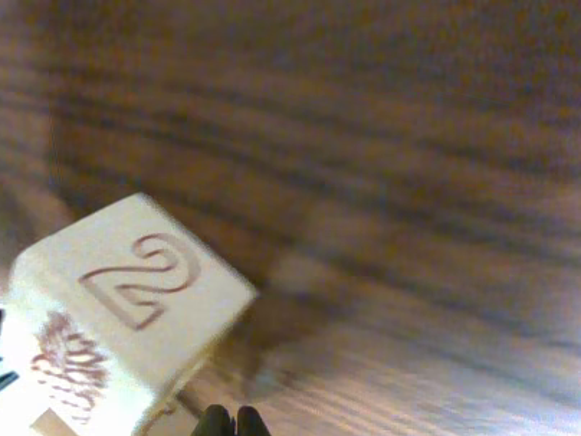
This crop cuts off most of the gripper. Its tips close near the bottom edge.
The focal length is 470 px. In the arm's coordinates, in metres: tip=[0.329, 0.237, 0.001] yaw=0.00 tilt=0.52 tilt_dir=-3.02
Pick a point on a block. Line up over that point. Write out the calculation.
Block: at (125, 302)
Spot straight below the gripper: (250, 398)
Error right in the image ≈ -0.012 m
Error up in the image ≈ 0.034 m
Image right, in the arm's axes = (cos(yaw), sin(yaw)) = (cos(0.00), sin(0.00)) = (1.000, 0.000)
Image up, in the arm's axes = (-sin(yaw), cos(yaw)) = (0.000, 1.000)
Move = error right × image right + error up × image up = -0.012 × (1.000, 0.000) + 0.034 × (0.000, 1.000) = (-0.012, 0.034) m
Goal = tip + move = (0.329, 0.237) + (-0.012, 0.034) = (0.317, 0.271) m
Length of the move = √((-0.012)² + 0.034²) = 0.036 m
Lined up before moving (within 0.02 m)? 0.036 ≥ 0.02, so no
